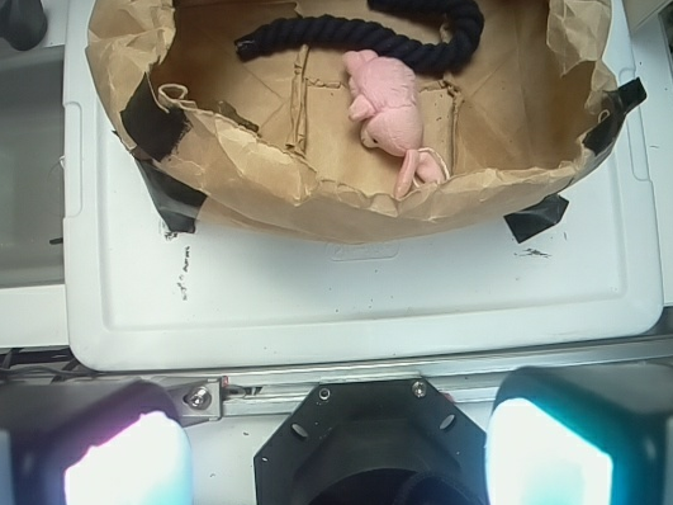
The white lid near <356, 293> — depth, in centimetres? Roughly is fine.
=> 28 centimetres
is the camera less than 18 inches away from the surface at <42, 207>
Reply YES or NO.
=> YES
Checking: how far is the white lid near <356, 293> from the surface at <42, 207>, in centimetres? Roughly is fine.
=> 23 centimetres
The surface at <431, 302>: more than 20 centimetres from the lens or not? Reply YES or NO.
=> YES
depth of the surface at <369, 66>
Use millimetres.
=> 264 millimetres
